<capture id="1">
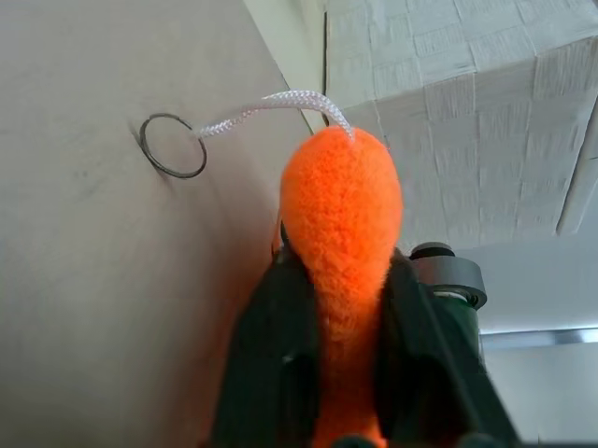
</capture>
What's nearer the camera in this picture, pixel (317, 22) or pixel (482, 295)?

pixel (482, 295)

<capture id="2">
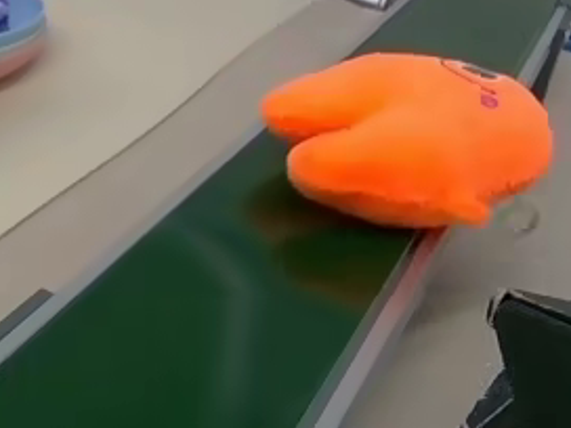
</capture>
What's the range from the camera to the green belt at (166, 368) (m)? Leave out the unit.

0.230

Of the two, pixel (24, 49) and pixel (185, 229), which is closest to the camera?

pixel (185, 229)

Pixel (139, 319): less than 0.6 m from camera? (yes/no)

Yes.

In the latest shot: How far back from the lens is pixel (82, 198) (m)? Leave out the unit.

0.424

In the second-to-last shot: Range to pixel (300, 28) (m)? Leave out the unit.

0.232

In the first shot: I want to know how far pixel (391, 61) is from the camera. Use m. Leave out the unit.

0.251

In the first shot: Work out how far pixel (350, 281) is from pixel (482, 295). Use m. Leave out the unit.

0.122

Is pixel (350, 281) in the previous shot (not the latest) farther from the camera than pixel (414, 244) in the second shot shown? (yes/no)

No.

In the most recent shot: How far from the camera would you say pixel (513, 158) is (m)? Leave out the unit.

0.318

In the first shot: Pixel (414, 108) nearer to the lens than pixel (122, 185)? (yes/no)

No.

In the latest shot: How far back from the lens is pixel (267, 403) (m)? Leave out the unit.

0.224

